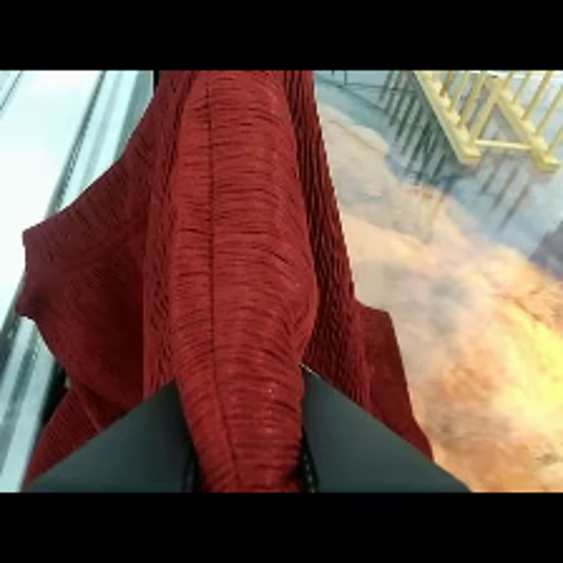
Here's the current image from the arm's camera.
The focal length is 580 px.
From the viewpoint of this photo, the point at 114,142 is 610 mm away.
In this image, the depth of the point at 59,398 is roughly 391 mm.
In this photo, of the point at 51,194 and the point at 405,468, the more distant one is the point at 51,194.
The point at 16,436 appears at a camera distance of 368 mm.
Seen from the camera, the point at 18,458 lies at a depth of 357 mm.
The z-distance from the camera to the point at 46,131 is 599 mm.
